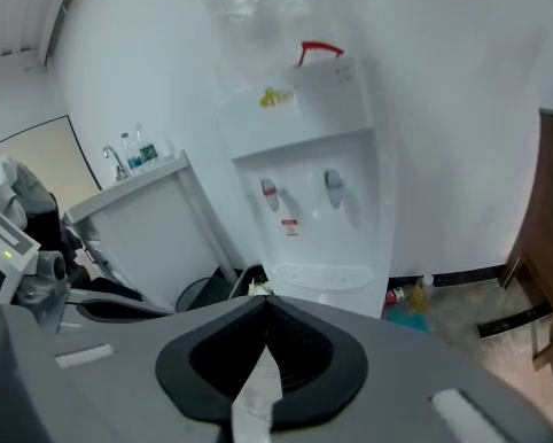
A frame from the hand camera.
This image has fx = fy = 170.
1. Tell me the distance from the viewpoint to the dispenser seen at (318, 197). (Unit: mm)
~311 millimeters.
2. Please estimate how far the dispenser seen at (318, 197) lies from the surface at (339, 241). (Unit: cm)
~10.4 centimeters.
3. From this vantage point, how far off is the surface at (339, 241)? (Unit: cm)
~34.5 centimeters.
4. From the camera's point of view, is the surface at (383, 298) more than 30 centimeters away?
Yes.
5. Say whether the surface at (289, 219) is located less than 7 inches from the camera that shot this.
No.
